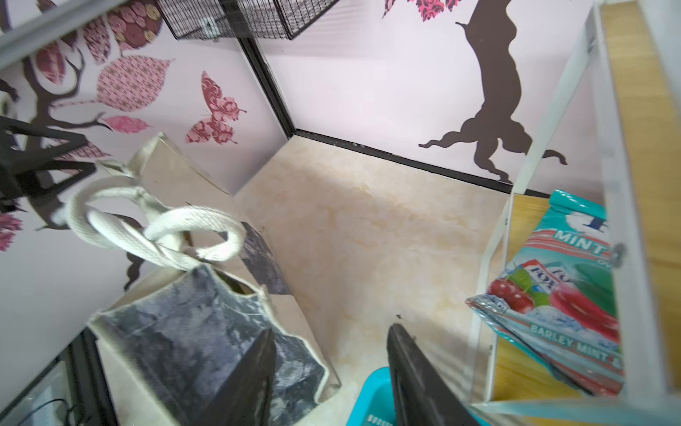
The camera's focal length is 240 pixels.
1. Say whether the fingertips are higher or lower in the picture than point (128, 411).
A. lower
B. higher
B
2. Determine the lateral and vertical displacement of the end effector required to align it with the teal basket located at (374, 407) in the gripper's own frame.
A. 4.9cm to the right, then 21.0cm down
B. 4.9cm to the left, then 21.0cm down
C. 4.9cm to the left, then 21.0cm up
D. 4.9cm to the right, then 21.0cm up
A
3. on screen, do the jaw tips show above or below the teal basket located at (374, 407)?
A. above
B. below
A
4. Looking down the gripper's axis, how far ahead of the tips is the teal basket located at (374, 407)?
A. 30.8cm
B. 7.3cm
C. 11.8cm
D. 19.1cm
B
